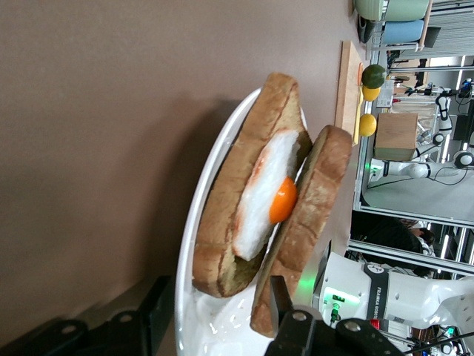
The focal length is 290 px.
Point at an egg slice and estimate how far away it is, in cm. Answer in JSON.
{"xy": [267, 202], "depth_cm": 17.0}
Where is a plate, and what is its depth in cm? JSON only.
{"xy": [212, 325], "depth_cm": 18.3}
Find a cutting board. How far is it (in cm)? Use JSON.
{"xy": [349, 94], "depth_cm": 67.0}
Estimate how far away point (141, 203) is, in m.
0.143
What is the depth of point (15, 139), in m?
0.089
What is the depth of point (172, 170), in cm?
16.2
